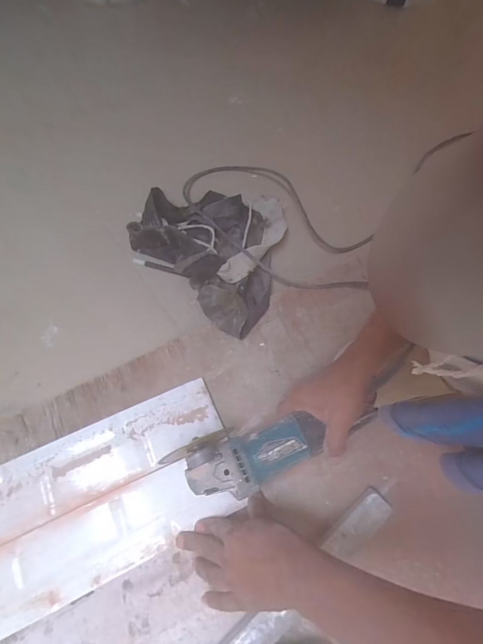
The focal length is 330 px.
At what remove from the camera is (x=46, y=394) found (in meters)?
0.49

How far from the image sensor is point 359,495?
44.8cm

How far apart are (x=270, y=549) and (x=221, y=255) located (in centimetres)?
39.8

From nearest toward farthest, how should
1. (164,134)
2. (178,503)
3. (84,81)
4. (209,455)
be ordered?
(209,455)
(178,503)
(84,81)
(164,134)

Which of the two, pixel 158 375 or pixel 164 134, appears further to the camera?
pixel 164 134

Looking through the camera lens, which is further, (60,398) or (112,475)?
(60,398)

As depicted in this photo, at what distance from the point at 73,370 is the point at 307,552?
40.5 centimetres

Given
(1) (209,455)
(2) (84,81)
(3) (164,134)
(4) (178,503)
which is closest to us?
(1) (209,455)

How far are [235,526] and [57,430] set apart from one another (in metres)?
0.29

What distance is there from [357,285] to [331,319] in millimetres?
75

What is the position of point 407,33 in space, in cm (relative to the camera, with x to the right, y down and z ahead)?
(51.6, -89.4, 101.0)

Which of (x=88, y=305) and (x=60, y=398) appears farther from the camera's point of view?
(x=88, y=305)

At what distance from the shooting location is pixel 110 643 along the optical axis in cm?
38.1

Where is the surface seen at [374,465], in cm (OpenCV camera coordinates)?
(19.1, 20.5, 46.6)

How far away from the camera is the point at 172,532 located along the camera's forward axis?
16.38 inches

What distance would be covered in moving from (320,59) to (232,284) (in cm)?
98.3

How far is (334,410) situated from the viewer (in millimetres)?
369

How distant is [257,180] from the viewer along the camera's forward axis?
65.2cm

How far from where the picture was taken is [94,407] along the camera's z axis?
0.48 metres

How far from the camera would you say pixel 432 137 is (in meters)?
1.50

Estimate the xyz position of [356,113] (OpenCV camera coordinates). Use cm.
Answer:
(44.9, -81.7, 127.5)

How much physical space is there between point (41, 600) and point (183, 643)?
175 mm

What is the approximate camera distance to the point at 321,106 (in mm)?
1309
